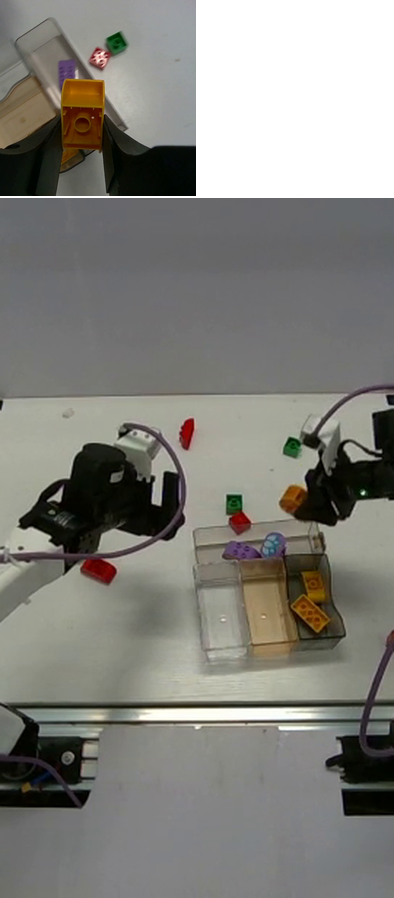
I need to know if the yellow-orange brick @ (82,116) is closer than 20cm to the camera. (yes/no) Yes.
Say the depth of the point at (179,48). 32.3cm.
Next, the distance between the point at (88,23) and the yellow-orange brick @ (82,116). 26.7cm.
